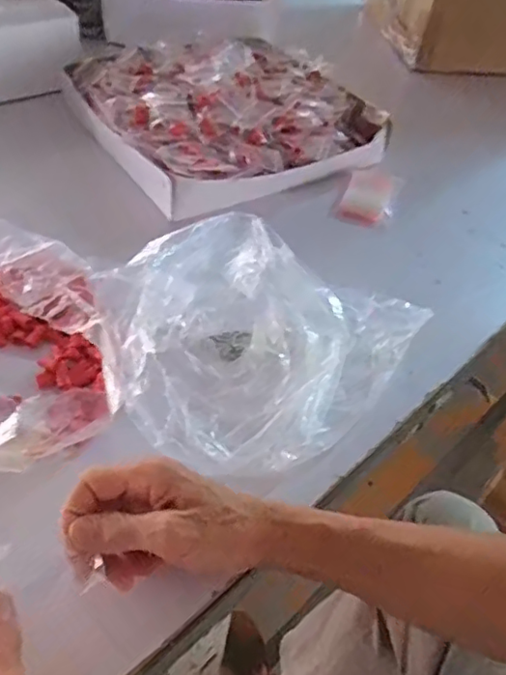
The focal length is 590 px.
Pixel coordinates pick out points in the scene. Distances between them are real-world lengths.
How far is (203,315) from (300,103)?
0.407 m

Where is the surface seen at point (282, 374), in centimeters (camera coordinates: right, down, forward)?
(2.5, 3.2, 50.3)

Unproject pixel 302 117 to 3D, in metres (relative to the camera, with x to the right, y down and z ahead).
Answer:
(0.065, -0.288, 0.769)

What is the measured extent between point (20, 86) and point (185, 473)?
2.510 ft

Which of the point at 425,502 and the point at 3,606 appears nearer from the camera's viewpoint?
the point at 3,606

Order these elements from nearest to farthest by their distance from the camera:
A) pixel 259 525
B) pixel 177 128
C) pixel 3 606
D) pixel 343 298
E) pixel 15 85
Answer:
1. pixel 3 606
2. pixel 259 525
3. pixel 343 298
4. pixel 177 128
5. pixel 15 85

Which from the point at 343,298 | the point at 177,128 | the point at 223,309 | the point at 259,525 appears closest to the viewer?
the point at 259,525

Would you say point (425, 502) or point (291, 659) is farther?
point (291, 659)

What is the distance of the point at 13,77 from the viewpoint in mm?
881

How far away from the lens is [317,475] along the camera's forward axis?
1390 millimetres

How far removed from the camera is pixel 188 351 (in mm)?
527

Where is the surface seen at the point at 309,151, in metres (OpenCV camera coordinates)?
(0.070, -0.230, 0.724)

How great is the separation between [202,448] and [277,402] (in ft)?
0.279

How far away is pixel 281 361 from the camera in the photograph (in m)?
0.508

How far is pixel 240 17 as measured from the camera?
0.955 meters

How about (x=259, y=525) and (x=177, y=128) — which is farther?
(x=177, y=128)

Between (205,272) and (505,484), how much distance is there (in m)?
0.825

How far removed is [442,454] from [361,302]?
102.8cm

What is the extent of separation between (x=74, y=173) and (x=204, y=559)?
2.596ft

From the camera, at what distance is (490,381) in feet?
5.270

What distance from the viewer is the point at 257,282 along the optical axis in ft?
1.797

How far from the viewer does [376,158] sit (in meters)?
0.813

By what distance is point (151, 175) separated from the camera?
2.286ft
